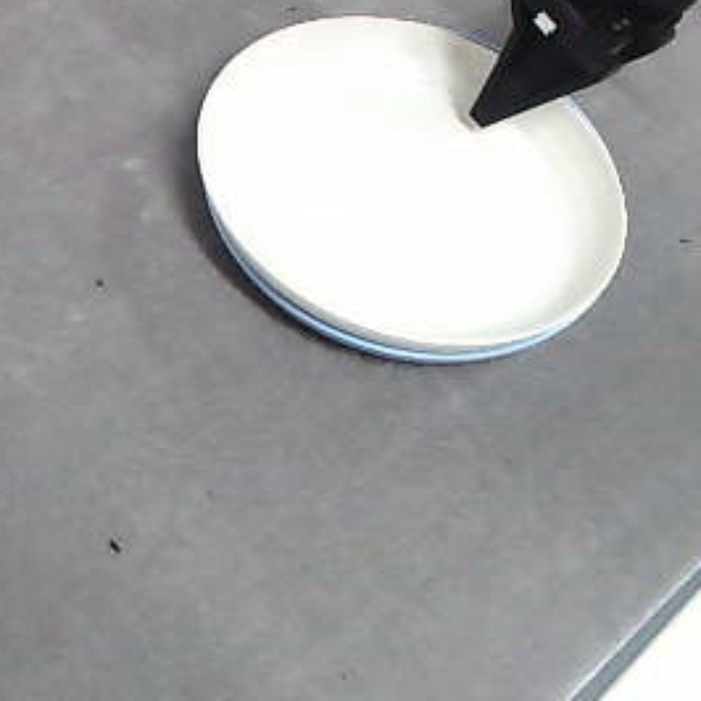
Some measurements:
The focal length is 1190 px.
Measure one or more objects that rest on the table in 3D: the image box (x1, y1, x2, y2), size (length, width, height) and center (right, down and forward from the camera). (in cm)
1. white plate: [198, 16, 627, 361], [19.6, 18.7, 2.3], [2.6, -7.7, 56.6] cm

